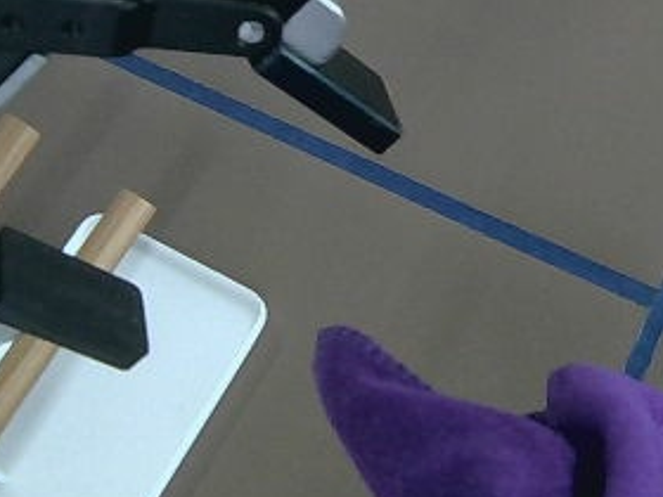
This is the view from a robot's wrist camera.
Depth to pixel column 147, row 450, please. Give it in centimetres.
approximately 50.9 centimetres
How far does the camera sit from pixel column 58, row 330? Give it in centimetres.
approximately 26.9 centimetres
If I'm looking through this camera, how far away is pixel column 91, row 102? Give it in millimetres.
approximately 587 millimetres
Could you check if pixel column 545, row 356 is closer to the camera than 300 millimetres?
no
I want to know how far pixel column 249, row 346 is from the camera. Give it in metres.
approximately 0.513 metres
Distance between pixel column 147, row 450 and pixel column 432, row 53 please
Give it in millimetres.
approximately 229 millimetres
